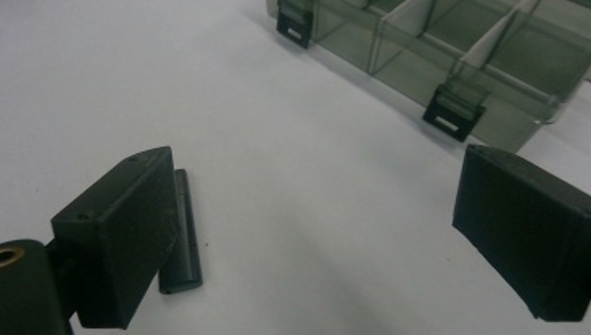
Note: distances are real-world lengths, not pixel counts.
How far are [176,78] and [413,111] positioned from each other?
5.92 inches

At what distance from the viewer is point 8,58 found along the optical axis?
235mm

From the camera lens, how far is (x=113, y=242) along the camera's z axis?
0.07 m

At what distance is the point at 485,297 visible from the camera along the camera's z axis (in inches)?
6.03

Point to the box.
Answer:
(453, 52)

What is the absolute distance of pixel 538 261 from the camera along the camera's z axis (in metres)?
0.07

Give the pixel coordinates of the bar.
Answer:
[187,221]

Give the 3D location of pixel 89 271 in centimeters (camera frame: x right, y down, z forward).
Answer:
(-4.0, 2.0, 6.6)

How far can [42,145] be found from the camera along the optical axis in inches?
7.71

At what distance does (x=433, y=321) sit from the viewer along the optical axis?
0.15 meters

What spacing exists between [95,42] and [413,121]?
222mm

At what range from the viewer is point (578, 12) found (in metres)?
0.24

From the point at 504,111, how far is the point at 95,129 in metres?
0.22

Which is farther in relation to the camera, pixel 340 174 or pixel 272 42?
pixel 272 42

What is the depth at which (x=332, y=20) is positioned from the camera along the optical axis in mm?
215

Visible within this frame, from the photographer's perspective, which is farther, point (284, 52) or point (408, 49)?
point (284, 52)

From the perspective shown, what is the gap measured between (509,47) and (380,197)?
0.13 m

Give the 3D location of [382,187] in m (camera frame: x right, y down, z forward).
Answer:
(0.045, 0.011, 0.183)
